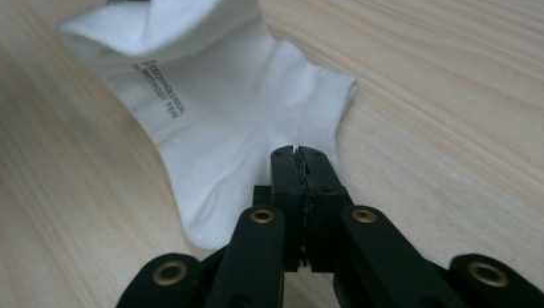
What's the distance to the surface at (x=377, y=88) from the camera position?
About 134 mm from the camera.
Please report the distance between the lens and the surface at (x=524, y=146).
Somewhere near 115 mm.
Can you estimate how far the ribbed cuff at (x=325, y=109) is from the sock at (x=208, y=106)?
Around 47 mm.
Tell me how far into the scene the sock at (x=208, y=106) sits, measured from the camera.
About 117 mm.
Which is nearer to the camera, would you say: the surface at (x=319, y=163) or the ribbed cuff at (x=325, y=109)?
It's the surface at (x=319, y=163).
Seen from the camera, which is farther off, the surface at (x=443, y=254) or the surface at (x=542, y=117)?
My answer is the surface at (x=542, y=117).
